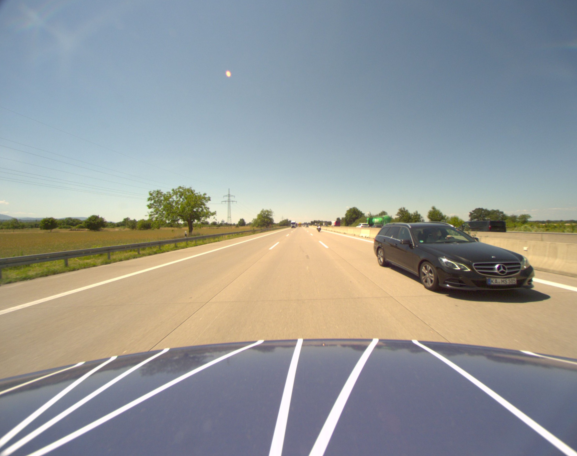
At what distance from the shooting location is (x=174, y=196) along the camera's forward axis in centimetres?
3744

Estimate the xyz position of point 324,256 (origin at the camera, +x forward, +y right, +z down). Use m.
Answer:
(11.03, 1.86, 1.45)

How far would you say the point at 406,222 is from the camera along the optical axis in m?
63.1

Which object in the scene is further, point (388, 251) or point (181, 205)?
point (181, 205)

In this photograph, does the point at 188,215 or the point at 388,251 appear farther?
the point at 188,215

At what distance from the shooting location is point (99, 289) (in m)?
6.68

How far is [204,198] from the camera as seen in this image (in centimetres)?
3588

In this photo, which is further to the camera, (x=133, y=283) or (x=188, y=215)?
(x=188, y=215)

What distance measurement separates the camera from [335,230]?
147 ft

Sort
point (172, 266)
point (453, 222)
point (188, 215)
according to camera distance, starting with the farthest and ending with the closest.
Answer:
point (453, 222), point (188, 215), point (172, 266)

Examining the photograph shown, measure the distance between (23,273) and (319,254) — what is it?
12242mm

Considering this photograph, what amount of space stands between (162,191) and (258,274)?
36.9 metres

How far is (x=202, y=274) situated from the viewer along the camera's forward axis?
8.09m

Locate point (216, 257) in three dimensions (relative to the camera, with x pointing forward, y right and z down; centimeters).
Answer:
(1228, -381, 162)

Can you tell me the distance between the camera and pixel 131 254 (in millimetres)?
14764

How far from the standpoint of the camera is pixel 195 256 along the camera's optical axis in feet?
43.4

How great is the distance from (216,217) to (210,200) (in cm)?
984

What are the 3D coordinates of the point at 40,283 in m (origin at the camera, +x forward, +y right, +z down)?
(7.78, -8.06, 1.83)

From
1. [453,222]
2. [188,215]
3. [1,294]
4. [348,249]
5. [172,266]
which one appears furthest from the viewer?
[453,222]

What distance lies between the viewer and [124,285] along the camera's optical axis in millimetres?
7003

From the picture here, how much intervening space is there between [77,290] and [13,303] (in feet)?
3.70

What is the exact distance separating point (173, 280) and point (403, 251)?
7.56 m

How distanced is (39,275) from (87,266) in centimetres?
179
